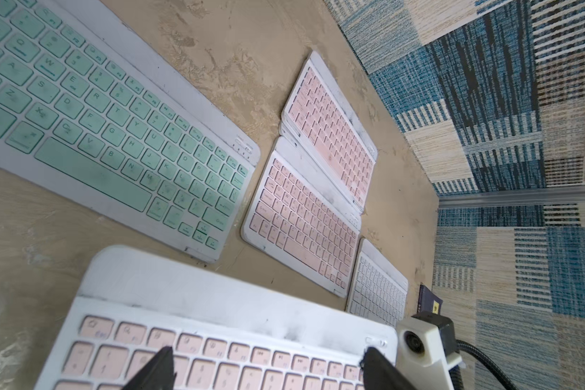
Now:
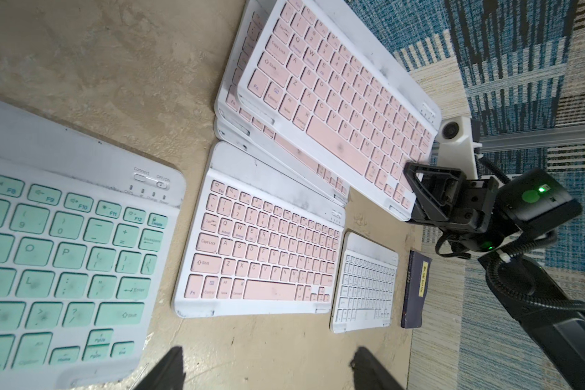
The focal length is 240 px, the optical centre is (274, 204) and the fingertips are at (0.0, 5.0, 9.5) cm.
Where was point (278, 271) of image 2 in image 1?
[309, 242]
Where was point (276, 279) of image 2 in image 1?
[306, 246]
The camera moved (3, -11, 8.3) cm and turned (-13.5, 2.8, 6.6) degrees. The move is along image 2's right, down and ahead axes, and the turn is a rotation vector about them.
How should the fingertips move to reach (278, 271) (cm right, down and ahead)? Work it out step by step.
Match in image 1: (309, 242)
Lens distortion: small
With the camera's turn undone = (309, 242) rotated by (13.5, -2.8, -6.6) degrees = (298, 182)
Parallax in y = 182 - 271 = -89 px
Pixels from centre = 182 - 204 = -22 px
Depth = (focal length × move down - pixels from centre × move ahead) / parallax = (240 × (-11) - (-22) × 8.3) / (-89) = (-2640 - (-182.6)) / (-89) = -2457.4 / (-89) = 27.6 cm
Right of the camera ≈ 0.5 cm
Down from the camera ≈ 7.2 cm
Offset = (right, down, depth) - fingertips = (0.5, 7.2, 27.6) - (0.0, 5.0, 9.5) = (0.5, 2.2, 18.1) cm
Would the fingertips close on that exact spot? no
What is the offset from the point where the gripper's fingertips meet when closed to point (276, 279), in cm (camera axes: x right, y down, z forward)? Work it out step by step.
Match in image 1: (306, 246)
Lens distortion: small
With the camera's turn undone = (306, 246) rotated by (13.5, -2.8, -6.6) degrees = (295, 186)
Parallax in y = 186 - 279 = -93 px
Pixels from centre = 186 - 204 = -18 px
Depth = (focal length × move down - pixels from centre × move ahead) / parallax = (240 × (-11) - (-18) × 8.3) / (-93) = (-2640 - (-149.4)) / (-93) = -2490.6 / (-93) = 26.8 cm
Right of the camera ≈ 0.2 cm
Down from the camera ≈ 7.8 cm
Offset = (right, down, depth) - fingertips = (0.2, 7.8, 26.8) - (0.0, 5.0, 9.5) = (0.2, 2.8, 17.3) cm
Would the fingertips close on that exact spot? no
